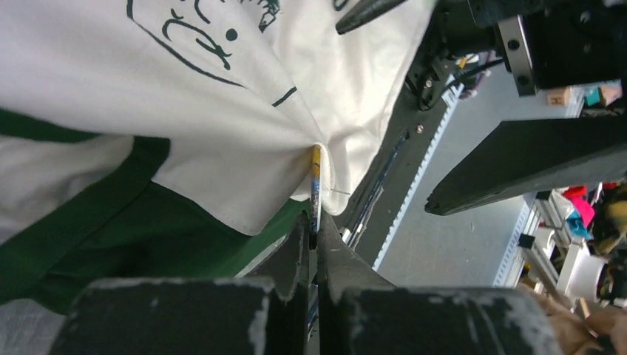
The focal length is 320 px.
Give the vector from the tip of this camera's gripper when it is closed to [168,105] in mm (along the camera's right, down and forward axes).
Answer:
(-81, -59, 27)

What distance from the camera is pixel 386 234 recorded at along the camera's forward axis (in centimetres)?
39.1

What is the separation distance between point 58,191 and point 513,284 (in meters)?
0.776

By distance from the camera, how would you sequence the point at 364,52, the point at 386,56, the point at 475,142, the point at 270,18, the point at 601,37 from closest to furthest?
1. the point at 601,37
2. the point at 270,18
3. the point at 364,52
4. the point at 386,56
5. the point at 475,142

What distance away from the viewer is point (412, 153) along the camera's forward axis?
1.309ft

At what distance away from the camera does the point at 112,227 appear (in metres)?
0.202

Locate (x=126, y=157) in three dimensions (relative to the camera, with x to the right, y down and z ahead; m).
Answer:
(-0.120, -0.013, 0.199)

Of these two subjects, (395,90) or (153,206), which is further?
(395,90)

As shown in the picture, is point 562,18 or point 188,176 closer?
point 562,18

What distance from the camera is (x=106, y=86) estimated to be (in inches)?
6.67

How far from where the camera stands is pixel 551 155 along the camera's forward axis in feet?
0.446

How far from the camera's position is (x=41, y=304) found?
19.1 cm

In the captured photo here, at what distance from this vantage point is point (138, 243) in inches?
8.26

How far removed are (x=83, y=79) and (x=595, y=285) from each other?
1022 mm

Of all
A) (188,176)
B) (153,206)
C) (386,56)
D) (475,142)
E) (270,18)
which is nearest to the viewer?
(188,176)

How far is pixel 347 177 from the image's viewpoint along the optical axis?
0.283 meters

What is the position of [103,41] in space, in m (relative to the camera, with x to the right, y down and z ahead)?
(-0.112, -0.071, 0.164)

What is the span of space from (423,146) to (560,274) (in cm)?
66.1

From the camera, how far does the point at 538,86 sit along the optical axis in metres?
0.167

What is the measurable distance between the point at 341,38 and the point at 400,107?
0.376 feet

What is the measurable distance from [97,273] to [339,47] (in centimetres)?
26.8

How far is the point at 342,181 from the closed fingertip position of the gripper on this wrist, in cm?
13.6

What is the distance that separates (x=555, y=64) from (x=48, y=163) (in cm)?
28.2

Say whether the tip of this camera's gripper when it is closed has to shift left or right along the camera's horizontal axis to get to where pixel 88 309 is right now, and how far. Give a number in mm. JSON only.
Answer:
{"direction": "left", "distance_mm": 21}

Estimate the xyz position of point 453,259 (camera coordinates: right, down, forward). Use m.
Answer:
(0.212, 0.127, 0.500)

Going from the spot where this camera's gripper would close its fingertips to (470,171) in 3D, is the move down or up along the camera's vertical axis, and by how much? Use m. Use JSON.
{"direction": "up", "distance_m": 0.022}

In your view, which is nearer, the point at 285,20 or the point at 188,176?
the point at 188,176
